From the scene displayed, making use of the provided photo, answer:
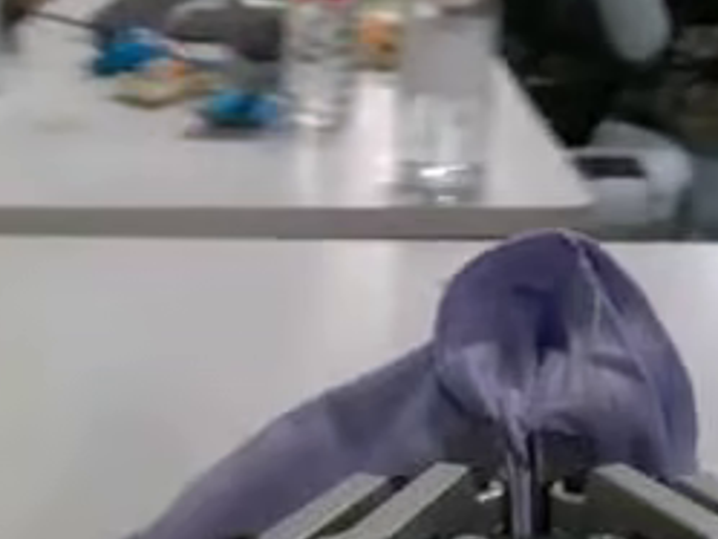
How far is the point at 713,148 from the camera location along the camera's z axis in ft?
10.129

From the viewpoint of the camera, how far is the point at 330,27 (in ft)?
2.559

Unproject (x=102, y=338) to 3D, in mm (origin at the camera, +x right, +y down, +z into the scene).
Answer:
(-127, 34, 497)

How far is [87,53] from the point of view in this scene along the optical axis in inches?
40.73

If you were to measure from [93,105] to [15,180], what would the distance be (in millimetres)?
188

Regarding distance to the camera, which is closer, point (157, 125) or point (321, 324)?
point (321, 324)

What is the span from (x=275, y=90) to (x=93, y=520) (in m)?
0.578

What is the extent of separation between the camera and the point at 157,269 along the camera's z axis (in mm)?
568

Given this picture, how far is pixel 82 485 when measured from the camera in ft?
1.298

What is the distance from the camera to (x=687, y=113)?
3407mm

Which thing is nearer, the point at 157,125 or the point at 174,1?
the point at 157,125

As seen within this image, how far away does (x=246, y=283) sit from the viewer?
55.3cm

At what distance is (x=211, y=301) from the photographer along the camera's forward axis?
1.743 feet

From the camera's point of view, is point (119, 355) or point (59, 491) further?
point (119, 355)

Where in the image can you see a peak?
[549,353]

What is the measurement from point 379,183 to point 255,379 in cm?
27.3

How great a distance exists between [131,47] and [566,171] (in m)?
0.474

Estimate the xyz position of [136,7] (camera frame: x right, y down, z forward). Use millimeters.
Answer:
(-277, -331, 1215)
